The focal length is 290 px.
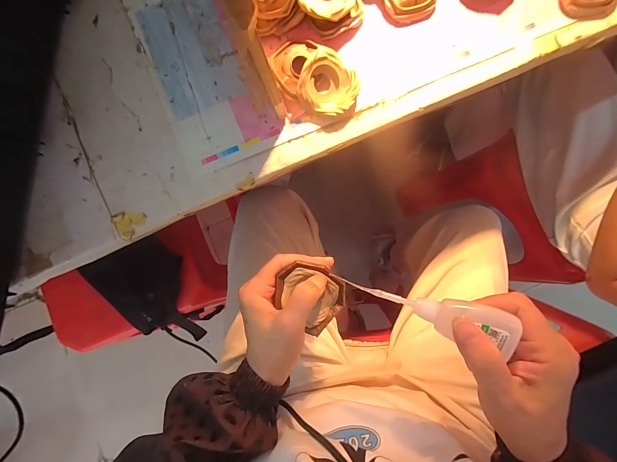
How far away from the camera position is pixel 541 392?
0.19 m

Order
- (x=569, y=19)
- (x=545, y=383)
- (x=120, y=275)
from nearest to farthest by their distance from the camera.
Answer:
(x=545, y=383) < (x=569, y=19) < (x=120, y=275)

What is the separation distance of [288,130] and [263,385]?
21.9cm

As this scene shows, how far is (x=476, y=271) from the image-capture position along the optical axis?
39.7cm

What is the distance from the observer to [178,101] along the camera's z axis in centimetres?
26.1

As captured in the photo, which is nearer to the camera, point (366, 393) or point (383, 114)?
point (383, 114)

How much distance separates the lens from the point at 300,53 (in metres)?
0.25

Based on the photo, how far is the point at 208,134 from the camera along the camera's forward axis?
25.8cm

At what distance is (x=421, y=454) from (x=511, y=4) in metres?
0.39

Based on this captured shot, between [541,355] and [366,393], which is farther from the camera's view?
[366,393]

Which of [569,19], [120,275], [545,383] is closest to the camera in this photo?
[545,383]

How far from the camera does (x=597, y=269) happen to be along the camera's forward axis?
1.018ft

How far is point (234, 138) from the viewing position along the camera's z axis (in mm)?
258

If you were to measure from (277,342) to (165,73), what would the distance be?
0.836ft

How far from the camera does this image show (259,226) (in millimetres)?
402

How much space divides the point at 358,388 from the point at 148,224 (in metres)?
0.27

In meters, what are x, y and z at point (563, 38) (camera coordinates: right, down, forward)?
(0.221, -0.167, 0.253)

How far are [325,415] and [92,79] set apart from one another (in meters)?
0.39

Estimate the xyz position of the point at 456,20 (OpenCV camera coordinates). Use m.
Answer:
(0.129, -0.184, 0.254)

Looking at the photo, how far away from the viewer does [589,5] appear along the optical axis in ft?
0.79

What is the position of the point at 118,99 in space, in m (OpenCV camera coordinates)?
(-0.172, -0.120, 0.264)

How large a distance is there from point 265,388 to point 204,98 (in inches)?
10.11

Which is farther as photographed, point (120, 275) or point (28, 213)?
point (120, 275)
